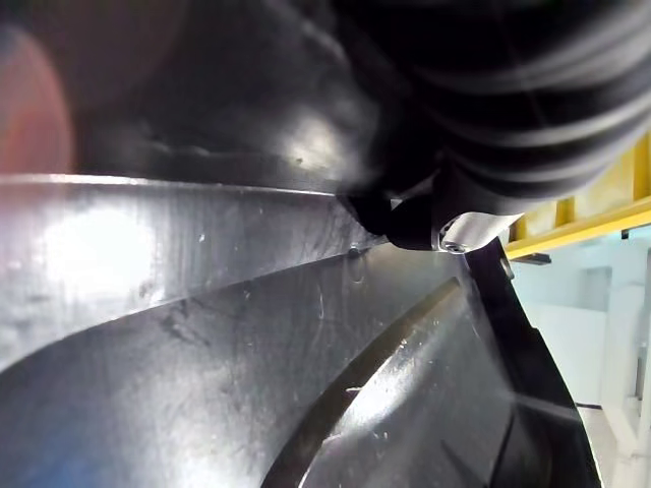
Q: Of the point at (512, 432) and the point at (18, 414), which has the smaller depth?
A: The point at (18, 414).
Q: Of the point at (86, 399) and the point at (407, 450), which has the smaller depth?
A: The point at (86, 399).
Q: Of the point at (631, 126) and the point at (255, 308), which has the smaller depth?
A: The point at (631, 126).
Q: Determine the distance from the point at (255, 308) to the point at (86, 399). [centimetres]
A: About 3 cm.
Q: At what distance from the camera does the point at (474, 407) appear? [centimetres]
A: About 14 cm.
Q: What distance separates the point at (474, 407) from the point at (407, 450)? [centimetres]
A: About 6 cm.
